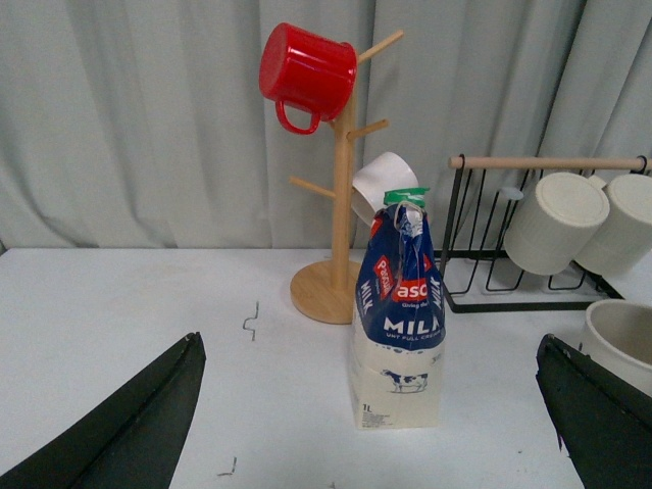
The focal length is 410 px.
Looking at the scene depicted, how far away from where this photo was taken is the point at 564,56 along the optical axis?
1.596 feet

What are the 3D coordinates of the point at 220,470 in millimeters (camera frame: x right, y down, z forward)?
(-87, 186, 331)

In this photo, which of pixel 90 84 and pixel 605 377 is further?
pixel 90 84

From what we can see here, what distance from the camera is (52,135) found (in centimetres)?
50.8

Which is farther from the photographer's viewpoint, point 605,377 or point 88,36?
point 88,36

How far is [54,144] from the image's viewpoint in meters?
0.517

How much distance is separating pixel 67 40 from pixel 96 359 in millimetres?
348

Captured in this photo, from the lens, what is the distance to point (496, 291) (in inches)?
21.41

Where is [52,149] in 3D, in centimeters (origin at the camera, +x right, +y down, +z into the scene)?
(-35.2, -12.2, 52.3)

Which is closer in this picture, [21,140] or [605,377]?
[605,377]

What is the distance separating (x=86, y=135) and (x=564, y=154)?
615 millimetres

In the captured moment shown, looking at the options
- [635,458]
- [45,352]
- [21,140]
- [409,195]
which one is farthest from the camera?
[21,140]

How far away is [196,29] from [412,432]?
46.7 cm

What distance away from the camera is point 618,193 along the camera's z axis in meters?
0.437

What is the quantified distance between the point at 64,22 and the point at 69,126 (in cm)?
11.5

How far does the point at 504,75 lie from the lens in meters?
0.499

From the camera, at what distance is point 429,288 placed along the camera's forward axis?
0.289 m

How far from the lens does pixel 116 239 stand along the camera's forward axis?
61.6 cm

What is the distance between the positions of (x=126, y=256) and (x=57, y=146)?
0.178 metres

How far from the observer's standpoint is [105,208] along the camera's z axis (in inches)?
22.59

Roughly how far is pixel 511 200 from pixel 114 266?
1.770 feet

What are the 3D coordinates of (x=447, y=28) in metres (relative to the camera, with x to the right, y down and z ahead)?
(0.134, -0.239, 0.451)

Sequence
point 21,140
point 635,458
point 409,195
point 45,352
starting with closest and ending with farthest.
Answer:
point 635,458, point 409,195, point 45,352, point 21,140
